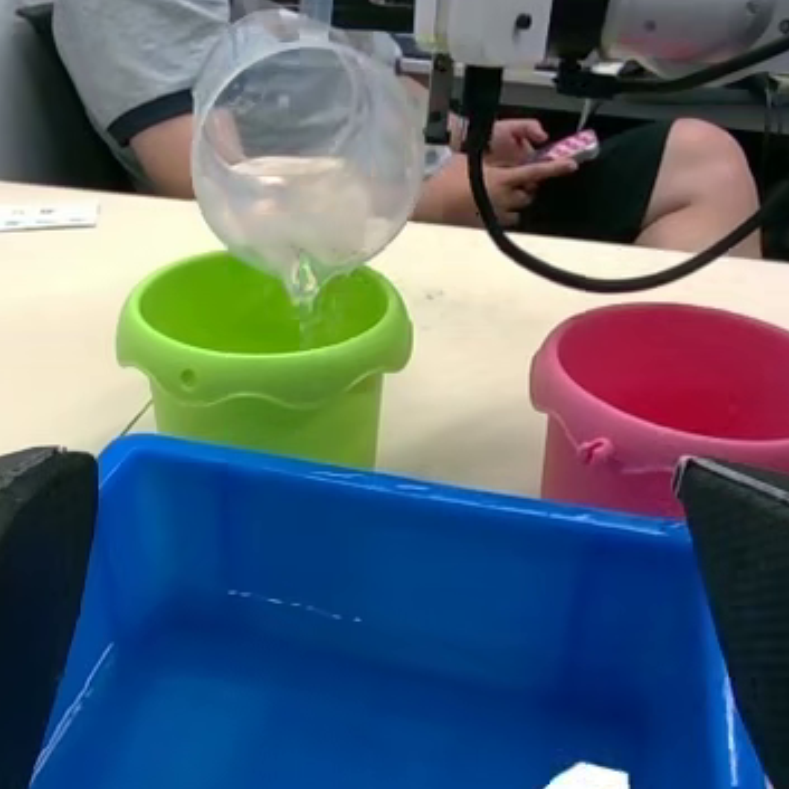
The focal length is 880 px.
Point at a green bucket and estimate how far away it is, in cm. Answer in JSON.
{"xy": [244, 376], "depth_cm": 31.7}
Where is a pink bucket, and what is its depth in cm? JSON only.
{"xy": [626, 421], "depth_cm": 28.3}
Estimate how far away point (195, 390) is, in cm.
31.7
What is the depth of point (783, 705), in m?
0.078
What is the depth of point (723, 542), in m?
0.091
